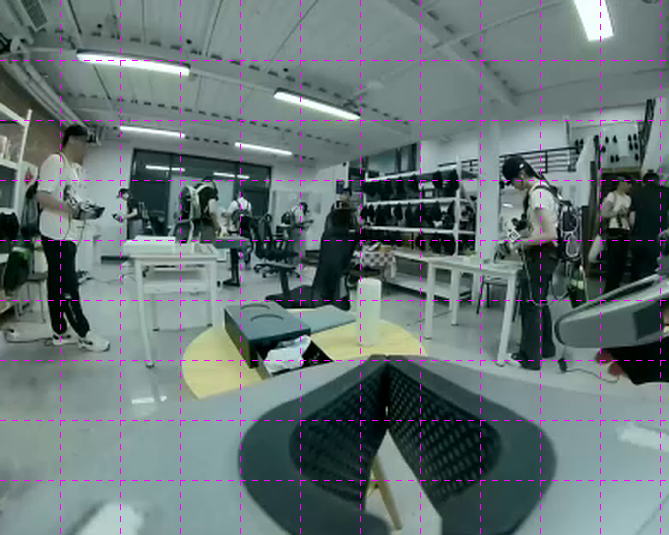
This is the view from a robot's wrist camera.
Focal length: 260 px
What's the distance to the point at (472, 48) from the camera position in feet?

6.0 feet.

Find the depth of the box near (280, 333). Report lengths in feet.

1.9 feet.

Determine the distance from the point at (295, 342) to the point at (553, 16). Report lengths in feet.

9.5 feet.

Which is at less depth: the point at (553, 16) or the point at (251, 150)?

The point at (553, 16).

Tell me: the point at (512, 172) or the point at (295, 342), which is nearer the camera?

The point at (295, 342).

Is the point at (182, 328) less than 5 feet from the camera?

No.

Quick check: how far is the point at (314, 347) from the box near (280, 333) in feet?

0.3 feet.

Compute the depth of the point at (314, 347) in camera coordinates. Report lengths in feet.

1.9 feet.

